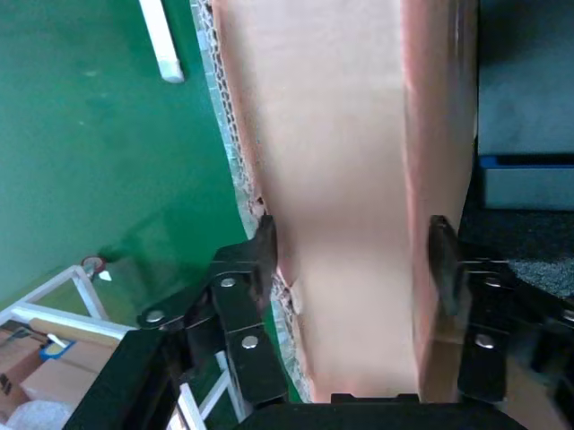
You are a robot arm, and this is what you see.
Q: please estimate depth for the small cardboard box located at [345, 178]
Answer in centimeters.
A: I'd estimate 14.1 centimeters.
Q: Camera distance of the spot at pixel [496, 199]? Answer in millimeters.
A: Looks like 312 millimeters.
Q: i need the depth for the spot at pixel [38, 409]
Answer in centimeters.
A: That's 114.5 centimeters.
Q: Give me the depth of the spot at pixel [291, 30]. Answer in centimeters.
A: It's about 12.5 centimeters away.
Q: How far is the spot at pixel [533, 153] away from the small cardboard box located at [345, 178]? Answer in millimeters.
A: My estimate is 226 millimeters.
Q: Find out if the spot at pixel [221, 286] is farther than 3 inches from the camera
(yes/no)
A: yes
